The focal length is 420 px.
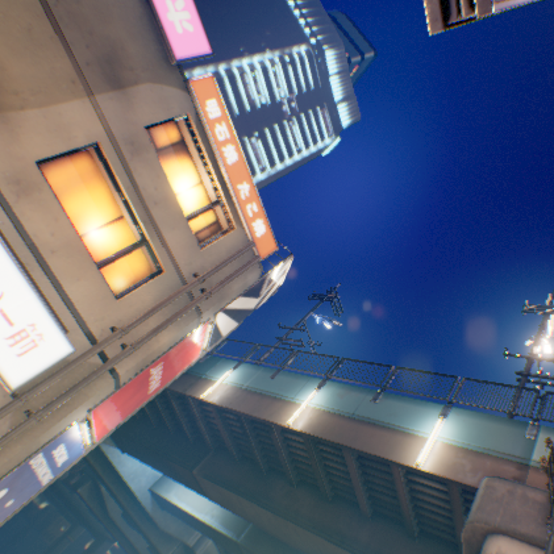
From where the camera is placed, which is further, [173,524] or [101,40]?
[173,524]

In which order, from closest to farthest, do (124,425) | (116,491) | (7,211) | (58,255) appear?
1. (7,211)
2. (58,255)
3. (124,425)
4. (116,491)

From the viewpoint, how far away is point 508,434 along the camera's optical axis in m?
11.2

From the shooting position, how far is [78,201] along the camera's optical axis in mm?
11430

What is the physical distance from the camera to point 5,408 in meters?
9.48

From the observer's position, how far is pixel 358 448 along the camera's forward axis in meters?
12.8

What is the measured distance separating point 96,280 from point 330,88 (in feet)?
199

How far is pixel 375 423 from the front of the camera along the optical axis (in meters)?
13.5

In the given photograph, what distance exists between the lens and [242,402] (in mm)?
17188

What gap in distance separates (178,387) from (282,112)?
45103 millimetres

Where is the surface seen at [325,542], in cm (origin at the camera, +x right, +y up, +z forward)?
(176, -942, 1439)

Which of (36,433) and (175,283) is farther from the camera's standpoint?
(175,283)

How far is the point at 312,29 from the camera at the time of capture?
6023cm

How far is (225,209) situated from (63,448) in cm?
824

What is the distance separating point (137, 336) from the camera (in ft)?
39.1

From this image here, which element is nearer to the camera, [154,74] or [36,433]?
[36,433]

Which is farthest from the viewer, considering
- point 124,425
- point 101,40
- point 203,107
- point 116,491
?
point 116,491

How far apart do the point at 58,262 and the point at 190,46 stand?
721cm

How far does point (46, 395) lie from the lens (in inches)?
408

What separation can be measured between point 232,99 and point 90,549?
63.7 meters

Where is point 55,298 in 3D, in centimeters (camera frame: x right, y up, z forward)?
(-515, -53, 1051)

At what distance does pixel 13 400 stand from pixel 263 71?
5239 centimetres

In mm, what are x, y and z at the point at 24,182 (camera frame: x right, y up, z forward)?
(-5537, 2070, 10071)
